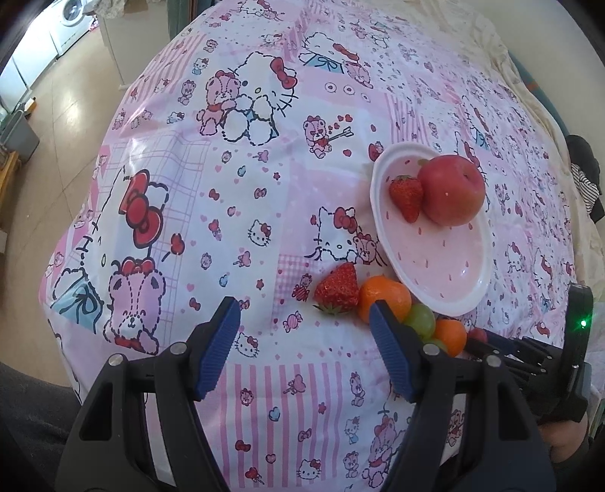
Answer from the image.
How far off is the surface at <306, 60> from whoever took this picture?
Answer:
The distance from the camera to the surface at <306, 60> comes out to 0.232 meters.
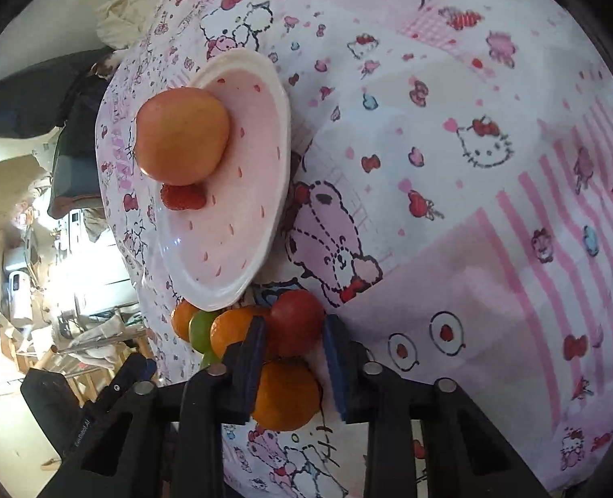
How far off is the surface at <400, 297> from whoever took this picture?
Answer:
The distance from the camera to the surface at <400, 297> comes out to 0.093 meters.
